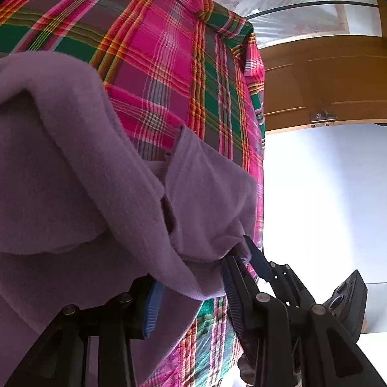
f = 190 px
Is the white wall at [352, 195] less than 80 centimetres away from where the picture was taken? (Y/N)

N

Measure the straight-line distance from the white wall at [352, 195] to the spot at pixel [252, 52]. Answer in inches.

52.8 inches

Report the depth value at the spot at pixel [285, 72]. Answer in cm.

Roughly 123.8 centimetres from the viewpoint.

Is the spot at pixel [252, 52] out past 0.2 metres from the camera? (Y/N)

Y

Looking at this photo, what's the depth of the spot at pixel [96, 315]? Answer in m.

The depth is 0.064 metres.

